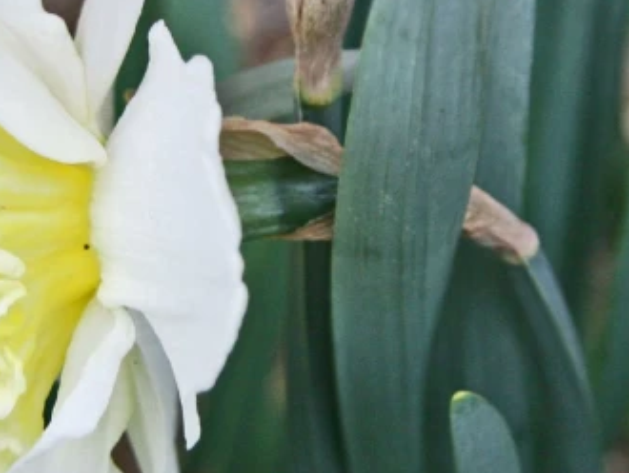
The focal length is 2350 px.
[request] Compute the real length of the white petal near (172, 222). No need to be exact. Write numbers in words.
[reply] Thirty-nine millimetres
